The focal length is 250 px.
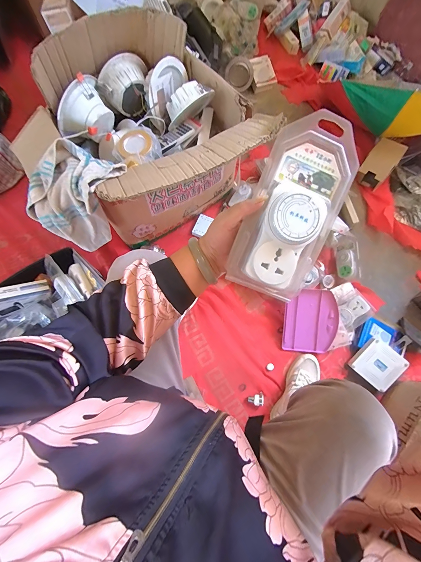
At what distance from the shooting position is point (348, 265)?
2.840 ft

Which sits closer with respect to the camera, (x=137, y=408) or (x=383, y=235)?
(x=137, y=408)

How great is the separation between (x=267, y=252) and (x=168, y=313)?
15.4 cm

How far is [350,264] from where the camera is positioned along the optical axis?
0.861 meters

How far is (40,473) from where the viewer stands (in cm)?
16.7

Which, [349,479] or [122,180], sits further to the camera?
[122,180]

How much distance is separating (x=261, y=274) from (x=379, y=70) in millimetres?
1645

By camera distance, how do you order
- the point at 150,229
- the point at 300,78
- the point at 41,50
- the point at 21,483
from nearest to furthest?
the point at 21,483 → the point at 41,50 → the point at 150,229 → the point at 300,78

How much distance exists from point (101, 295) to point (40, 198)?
0.447 metres

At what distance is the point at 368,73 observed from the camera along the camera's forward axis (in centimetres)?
123.0

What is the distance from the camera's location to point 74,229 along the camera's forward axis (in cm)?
64.0

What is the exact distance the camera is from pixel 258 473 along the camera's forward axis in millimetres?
275

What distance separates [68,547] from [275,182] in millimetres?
346

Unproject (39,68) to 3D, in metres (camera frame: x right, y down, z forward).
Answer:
(-0.385, -0.478, 0.555)

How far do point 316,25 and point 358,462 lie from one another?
1.805 metres

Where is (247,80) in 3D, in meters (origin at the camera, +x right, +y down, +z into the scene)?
(0.175, -0.935, 1.151)

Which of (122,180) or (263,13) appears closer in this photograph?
(122,180)

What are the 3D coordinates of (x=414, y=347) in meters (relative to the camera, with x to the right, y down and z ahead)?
(0.694, 0.227, 0.837)

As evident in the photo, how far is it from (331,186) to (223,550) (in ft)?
1.197

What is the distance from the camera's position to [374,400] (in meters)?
0.371

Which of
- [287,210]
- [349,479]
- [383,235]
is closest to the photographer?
[287,210]

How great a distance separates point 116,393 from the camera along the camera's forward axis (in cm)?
26.7

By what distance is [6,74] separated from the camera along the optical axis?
1.266 metres
